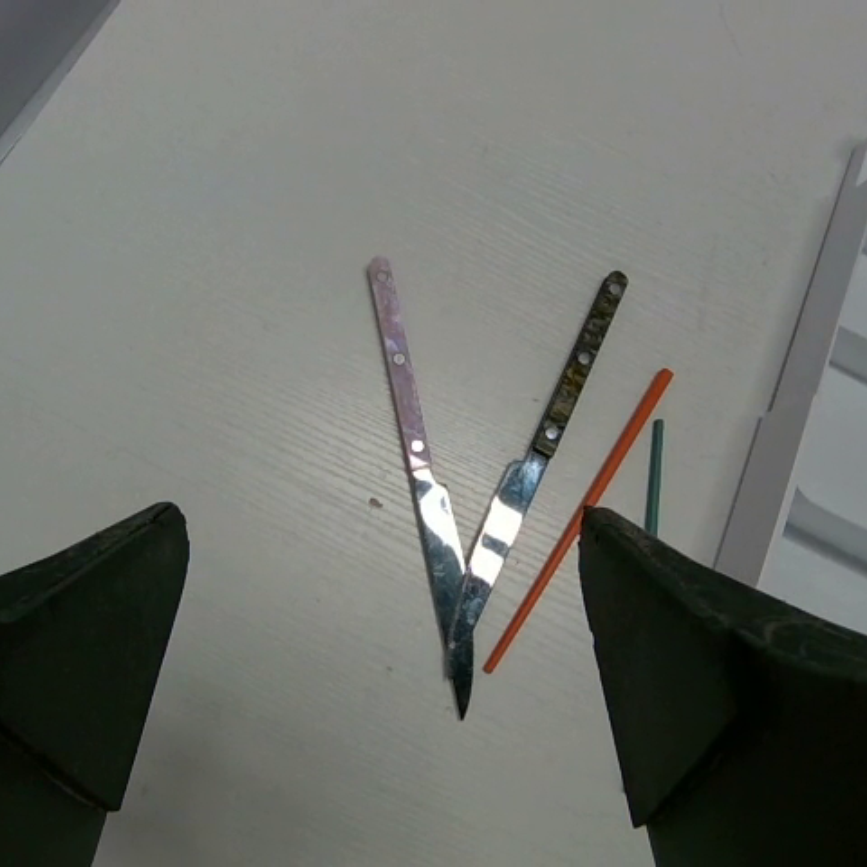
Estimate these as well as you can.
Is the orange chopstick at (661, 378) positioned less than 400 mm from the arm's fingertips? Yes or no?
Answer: Yes.
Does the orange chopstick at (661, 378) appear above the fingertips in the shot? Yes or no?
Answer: Yes.
